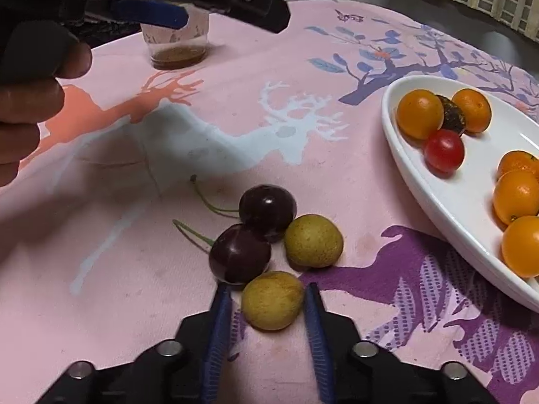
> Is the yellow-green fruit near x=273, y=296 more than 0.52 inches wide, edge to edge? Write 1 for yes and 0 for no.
1
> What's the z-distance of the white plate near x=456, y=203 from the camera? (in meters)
0.172 meters
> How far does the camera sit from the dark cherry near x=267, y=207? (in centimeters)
14.0 centimeters
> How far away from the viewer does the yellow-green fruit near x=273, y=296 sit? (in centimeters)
11.7 centimeters
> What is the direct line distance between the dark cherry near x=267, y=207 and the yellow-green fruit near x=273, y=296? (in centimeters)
4.3 centimeters
